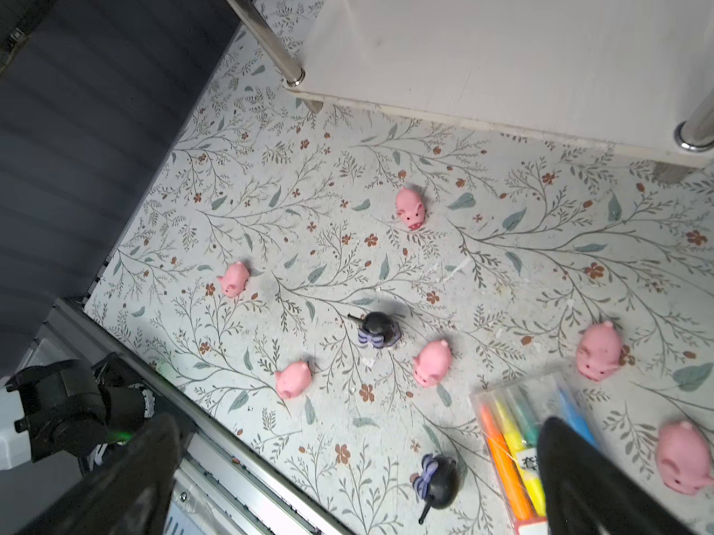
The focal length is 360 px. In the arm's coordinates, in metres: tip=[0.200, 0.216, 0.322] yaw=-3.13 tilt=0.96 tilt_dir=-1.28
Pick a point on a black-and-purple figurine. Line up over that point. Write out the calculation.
Black-and-purple figurine: at (436, 485)
Spot straight below the gripper: (472, 417)
Offset right in the image: about -0.031 m
Offset up in the image: about -0.047 m
Image right, in the arm's axes = (cos(yaw), sin(yaw)) = (cos(-3.13), sin(-3.13)) = (-1.000, -0.012)
Image up, in the arm's axes = (-sin(yaw), cos(yaw)) = (0.012, -1.000)
Move = offset right * image right + offset up * image up = -0.031 * (-1.000, -0.012) + (-0.047) * (0.012, -1.000) = (0.030, 0.047) m
Goal = tip + move = (0.200, 0.216) + (0.030, 0.047) = (0.230, 0.263) m
Length of the move = sqrt(0.030^2 + 0.047^2) = 0.056 m
Lined up before the move (within 0.02 m)? 0.056 >= 0.02, so no
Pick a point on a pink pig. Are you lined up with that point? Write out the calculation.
Pink pig: at (684, 451)
Spot straight below the gripper: (472, 417)
Offset right in the image: about 0.156 m
Offset up in the image: about -0.022 m
Image right, in the arm's axes = (cos(yaw), sin(yaw)) = (cos(-3.13), sin(-3.13)) = (-1.000, -0.012)
Image up, in the arm's axes = (-sin(yaw), cos(yaw)) = (0.012, -1.000)
Move = offset right * image right + offset up * image up = 0.156 * (-1.000, -0.012) + (-0.022) * (0.012, -1.000) = (-0.156, 0.020) m
Goal = tip + move = (0.200, 0.216) + (-0.156, 0.020) = (0.044, 0.236) m
Length of the move = sqrt((-0.156)^2 + 0.020^2) = 0.157 m
Lined up (within 0.02 m)? 0.157 >= 0.02, so no
